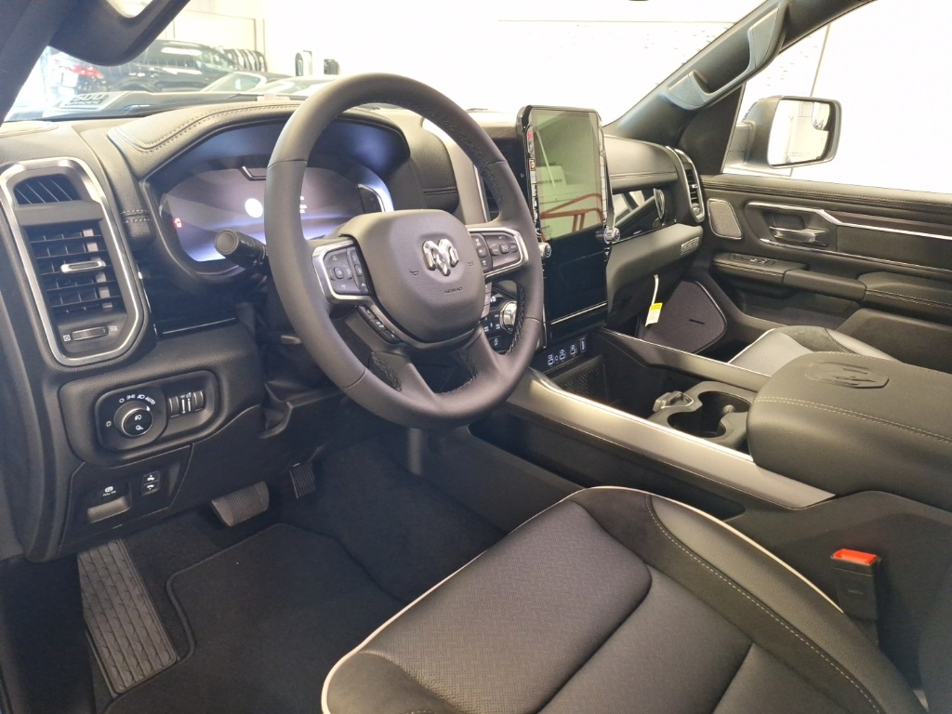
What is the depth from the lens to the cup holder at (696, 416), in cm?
96.5
